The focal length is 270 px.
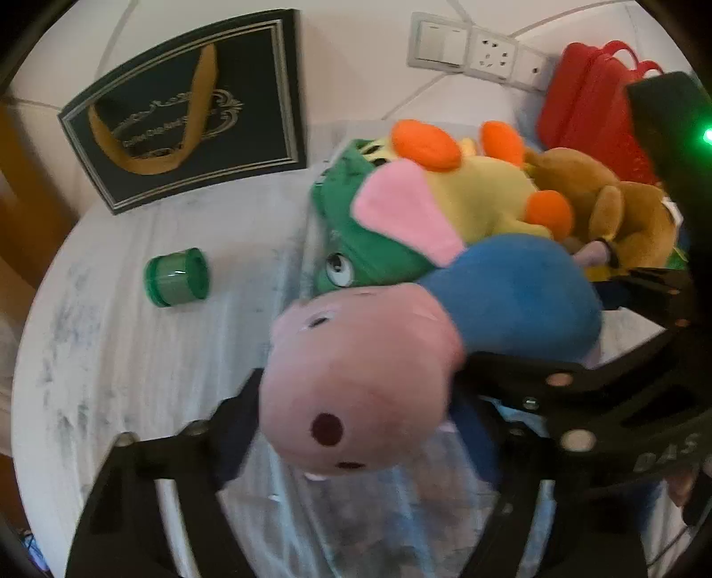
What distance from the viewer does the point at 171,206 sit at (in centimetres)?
24.4

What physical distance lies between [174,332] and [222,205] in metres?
0.136

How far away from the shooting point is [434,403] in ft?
0.271

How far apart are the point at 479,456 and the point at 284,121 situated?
0.280m

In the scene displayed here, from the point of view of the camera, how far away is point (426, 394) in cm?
8.2

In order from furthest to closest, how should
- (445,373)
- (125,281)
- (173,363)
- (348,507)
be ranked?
(125,281) → (173,363) → (348,507) → (445,373)

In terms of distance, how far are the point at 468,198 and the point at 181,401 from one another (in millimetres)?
219

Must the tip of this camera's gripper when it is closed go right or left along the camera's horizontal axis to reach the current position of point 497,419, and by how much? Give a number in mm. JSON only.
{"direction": "right", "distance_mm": 45}

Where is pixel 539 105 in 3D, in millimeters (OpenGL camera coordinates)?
(305, 323, -286)

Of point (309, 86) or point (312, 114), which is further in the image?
point (312, 114)

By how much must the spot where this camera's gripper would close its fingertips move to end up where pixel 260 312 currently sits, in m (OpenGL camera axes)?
(-0.066, 0.026, -0.055)

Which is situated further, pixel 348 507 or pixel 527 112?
pixel 527 112

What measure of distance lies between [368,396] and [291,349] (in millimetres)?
31

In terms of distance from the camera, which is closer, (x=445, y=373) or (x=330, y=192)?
(x=445, y=373)

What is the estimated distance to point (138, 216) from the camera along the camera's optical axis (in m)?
0.239

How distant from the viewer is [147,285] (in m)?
0.156

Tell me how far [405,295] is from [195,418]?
15.4cm

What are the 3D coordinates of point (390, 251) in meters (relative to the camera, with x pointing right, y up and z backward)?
(0.019, 0.026, -0.139)

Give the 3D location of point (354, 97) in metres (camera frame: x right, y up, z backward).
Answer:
(0.000, 0.276, -0.297)

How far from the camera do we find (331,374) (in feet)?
0.253

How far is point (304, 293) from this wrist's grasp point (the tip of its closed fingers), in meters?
0.081

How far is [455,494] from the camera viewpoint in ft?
0.423

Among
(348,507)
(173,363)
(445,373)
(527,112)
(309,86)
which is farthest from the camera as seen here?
(527,112)

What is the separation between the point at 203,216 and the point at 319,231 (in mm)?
126

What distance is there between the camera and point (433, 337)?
9.2 centimetres

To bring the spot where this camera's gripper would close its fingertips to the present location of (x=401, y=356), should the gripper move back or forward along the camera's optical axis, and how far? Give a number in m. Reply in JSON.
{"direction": "back", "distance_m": 0.048}

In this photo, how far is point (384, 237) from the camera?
0.139m
